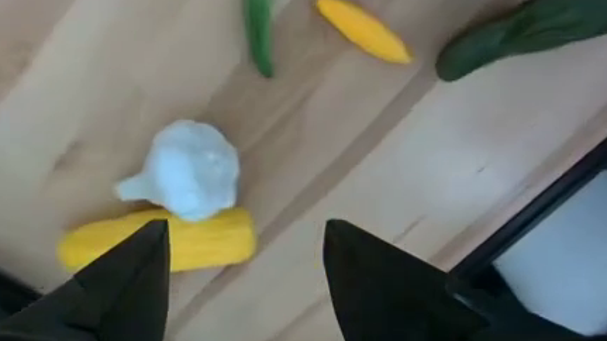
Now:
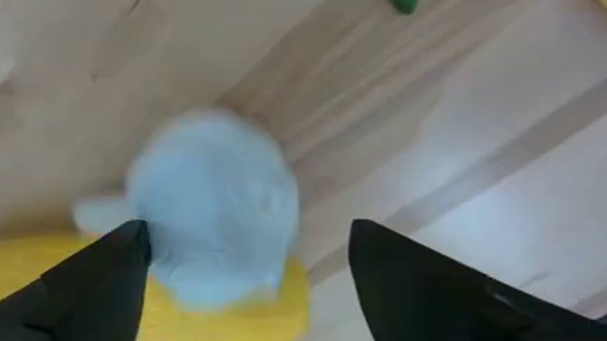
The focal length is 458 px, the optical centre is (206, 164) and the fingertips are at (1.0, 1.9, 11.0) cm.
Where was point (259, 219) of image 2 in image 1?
[215, 169]
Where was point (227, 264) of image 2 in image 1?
[200, 196]
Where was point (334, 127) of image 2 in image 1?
[256, 137]
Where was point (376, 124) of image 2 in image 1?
[275, 136]
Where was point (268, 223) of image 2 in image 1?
[220, 171]
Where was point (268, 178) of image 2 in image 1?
[216, 148]
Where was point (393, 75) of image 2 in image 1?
[274, 110]
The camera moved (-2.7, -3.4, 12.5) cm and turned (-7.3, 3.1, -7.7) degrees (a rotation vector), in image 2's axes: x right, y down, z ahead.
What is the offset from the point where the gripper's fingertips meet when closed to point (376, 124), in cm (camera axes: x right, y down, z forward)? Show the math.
In image 1: (275, 136)
Lens distortion: small
Corrected for the turn = (275, 136) rotated by (7.3, -3.1, 7.7) degrees = (258, 85)
Parallax in x = 258 - 376 = -118 px
Pixels from centre = 258 - 206 = 52 px
Depth = (focal length * move right - pixels from centre * move ahead) / parallax = (458 * (-2.7) - 52 * 12.5) / (-118) = (-1236.6 - 650) / (-118) = -1886.6 / (-118) = 16.0 cm
Right of the camera = (x - centre x) * depth / focal length = (376 - 206) * 16.0 / 458 = 5.9 cm
Down from the camera = (y - centre y) * depth / focal length = (124 - 164) * 16.0 / 458 = -1.4 cm
From the fingertips = (right, down, depth) - fingertips = (5.9, -1.4, 16.0) - (1.0, 1.9, 11.0) = (4.9, -3.3, 5.0) cm
Between the fingers? no
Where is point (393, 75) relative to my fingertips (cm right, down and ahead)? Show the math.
In image 1: (274, 110)
Lens distortion: small
Corrected for the turn = (274, 110) rotated by (7.3, -3.1, 7.7) degrees = (261, 59)
Parallax in x = 261 - 393 = -132 px
Pixels from centre = 261 - 206 = 55 px
Depth = (focal length * move right - pixels from centre * move ahead) / parallax = (458 * (-2.7) - 55 * 12.5) / (-132) = (-1236.6 - 687.5) / (-132) = -1924.1 / (-132) = 14.6 cm
Right of the camera = (x - centre x) * depth / focal length = (393 - 206) * 14.6 / 458 = 6.0 cm
Down from the camera = (y - centre y) * depth / focal length = (75 - 164) * 14.6 / 458 = -2.8 cm
From the fingertips = (right, down, depth) - fingertips = (6.0, -2.8, 14.6) - (1.0, 1.9, 11.0) = (5.0, -4.7, 3.6) cm
Between the fingers? no
